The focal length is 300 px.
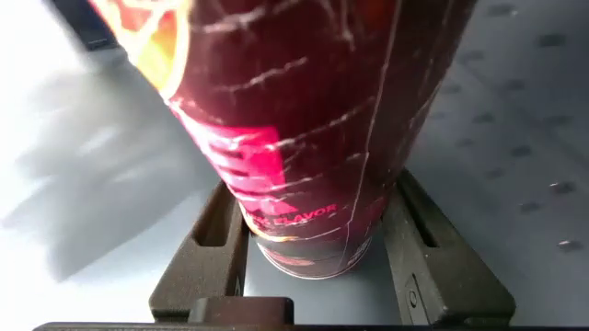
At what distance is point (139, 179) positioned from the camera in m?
0.217

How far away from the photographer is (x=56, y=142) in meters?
0.239

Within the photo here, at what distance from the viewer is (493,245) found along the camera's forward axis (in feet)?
0.604

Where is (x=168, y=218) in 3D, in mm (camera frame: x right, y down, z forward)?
(-84, 36, 201)

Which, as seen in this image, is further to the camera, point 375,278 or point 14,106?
point 14,106

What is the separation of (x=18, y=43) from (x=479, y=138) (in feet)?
1.398

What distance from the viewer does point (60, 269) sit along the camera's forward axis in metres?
0.188

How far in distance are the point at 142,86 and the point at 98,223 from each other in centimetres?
12.5

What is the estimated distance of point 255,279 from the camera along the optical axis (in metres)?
0.183

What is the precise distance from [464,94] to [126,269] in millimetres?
235

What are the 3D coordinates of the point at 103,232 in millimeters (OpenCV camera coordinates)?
(-127, 45, 199)

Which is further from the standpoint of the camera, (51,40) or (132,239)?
(51,40)

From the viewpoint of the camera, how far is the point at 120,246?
0.634 ft

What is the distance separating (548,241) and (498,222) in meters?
0.026

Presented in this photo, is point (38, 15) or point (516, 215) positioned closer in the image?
point (516, 215)

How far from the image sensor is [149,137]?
23.5 centimetres

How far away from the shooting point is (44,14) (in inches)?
12.79

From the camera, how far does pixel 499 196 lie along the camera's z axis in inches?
7.38

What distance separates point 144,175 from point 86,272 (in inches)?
2.80

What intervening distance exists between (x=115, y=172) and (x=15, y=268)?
0.082m

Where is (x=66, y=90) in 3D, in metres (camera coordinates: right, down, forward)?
(-0.204, -0.066, 0.267)
